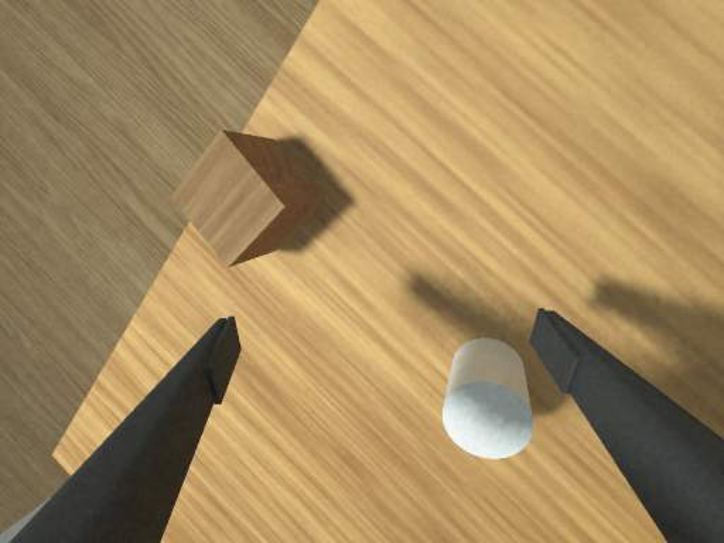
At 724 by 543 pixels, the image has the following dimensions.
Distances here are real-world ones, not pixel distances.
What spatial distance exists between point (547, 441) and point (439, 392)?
0.171ft

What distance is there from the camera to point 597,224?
143 millimetres

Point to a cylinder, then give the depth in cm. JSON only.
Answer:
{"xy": [488, 400], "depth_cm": 13.3}

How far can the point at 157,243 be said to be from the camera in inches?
47.93

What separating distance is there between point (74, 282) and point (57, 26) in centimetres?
84.0

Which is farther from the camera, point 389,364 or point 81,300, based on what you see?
point 81,300

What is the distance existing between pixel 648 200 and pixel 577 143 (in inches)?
1.28

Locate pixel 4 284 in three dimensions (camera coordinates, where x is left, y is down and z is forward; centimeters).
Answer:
(146.3, 5.5, 152.8)

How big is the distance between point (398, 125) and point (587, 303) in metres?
0.107

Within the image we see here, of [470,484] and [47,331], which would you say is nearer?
[470,484]

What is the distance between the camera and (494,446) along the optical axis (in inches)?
5.36

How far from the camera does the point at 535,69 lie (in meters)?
0.138

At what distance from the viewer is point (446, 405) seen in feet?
0.455

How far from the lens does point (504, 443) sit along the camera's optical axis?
135mm

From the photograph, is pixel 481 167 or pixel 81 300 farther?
pixel 81 300

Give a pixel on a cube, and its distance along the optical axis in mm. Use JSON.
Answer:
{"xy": [246, 197], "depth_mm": 145}

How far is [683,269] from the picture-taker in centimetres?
13.8

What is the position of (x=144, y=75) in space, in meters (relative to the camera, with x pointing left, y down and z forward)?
(0.631, -0.569, 1.084)

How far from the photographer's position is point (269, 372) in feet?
0.694
